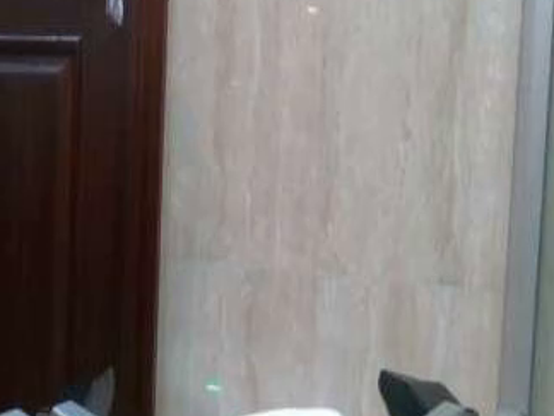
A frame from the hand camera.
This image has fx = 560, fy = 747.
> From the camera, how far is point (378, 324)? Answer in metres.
The depth is 0.827 meters.
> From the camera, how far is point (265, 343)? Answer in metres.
The depth is 0.845 meters.
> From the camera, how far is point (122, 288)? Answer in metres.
The depth is 0.854 meters.
